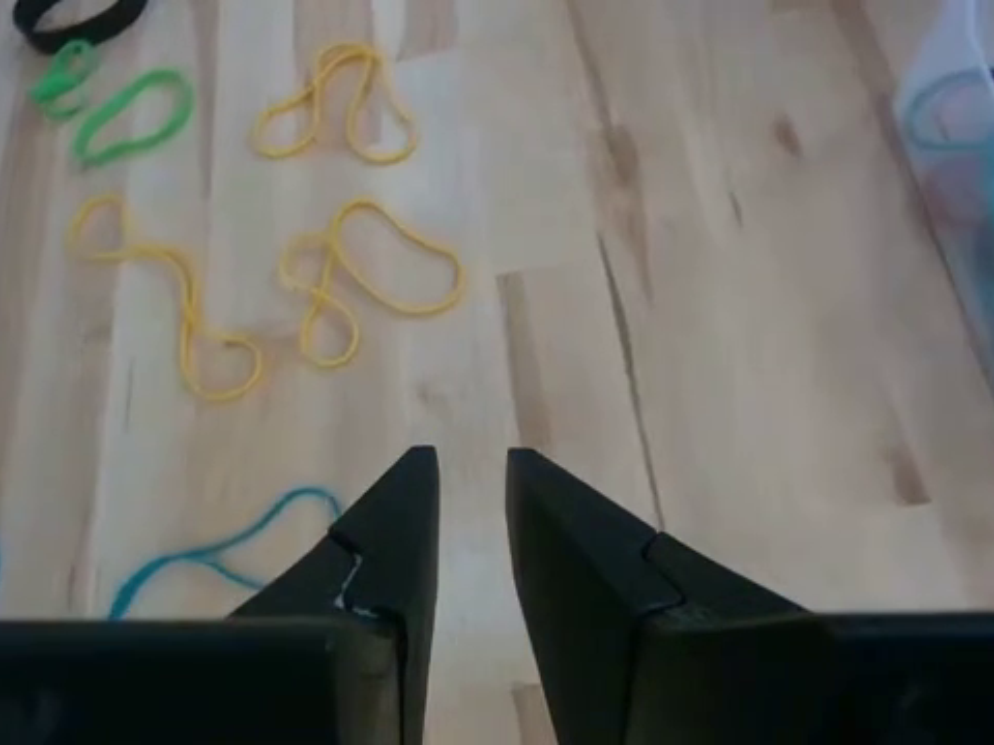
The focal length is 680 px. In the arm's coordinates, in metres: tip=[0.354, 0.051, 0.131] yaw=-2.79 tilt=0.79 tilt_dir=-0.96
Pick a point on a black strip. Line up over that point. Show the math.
Black strip: pixel (44, 40)
Spot straight below the gripper: (548, 572)
Gap right in the picture ≈ -0.265 m
Gap up in the picture ≈ 0.294 m
Picture right, in the arm's axes = (cos(yaw), sin(yaw)) = (cos(-2.79), sin(-2.79)) = (-0.939, -0.344)
Picture up, in the arm's axes = (-sin(yaw), cos(yaw)) = (0.344, -0.939)
Move = gap right × picture right + gap up × picture up = -0.265 × (-0.939, -0.344) + 0.294 × (0.344, -0.939) = (0.350, -0.185) m
Goal = tip + move = (0.354, 0.051) + (0.350, -0.185) = (0.704, -0.134) m
Distance to move = √(0.350² + (-0.185)²) = 0.396 m
Already lined up (within 0.02 m)? 0.396 ≥ 0.02, so no
